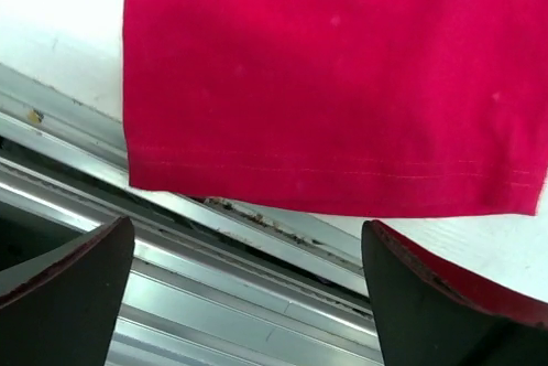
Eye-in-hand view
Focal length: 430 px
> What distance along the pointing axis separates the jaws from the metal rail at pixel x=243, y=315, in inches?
0.3 inches.
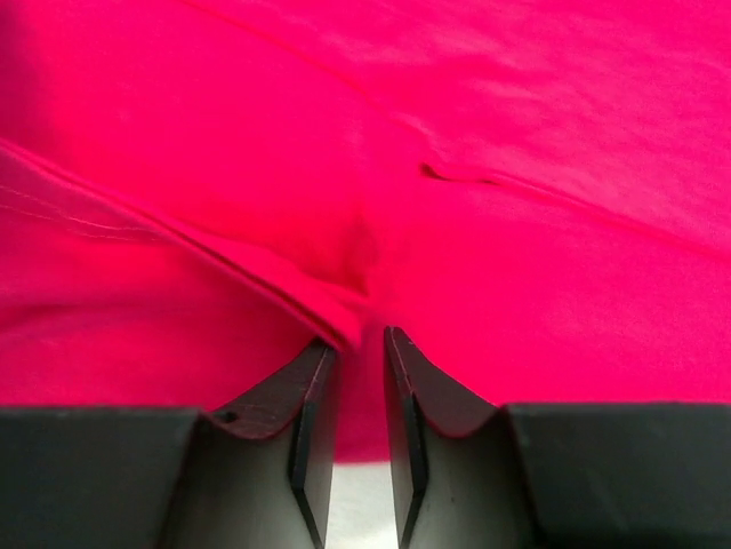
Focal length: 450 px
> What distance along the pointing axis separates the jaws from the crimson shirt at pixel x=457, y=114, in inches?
2.6 inches.
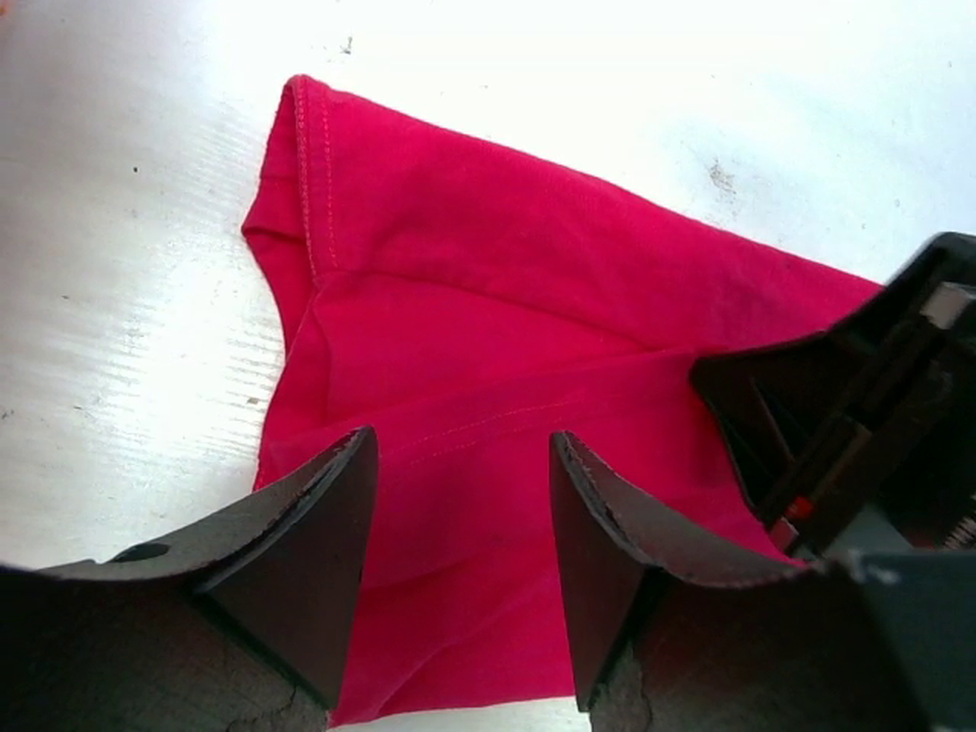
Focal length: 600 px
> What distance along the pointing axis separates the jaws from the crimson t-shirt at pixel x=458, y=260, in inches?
3.7 inches.
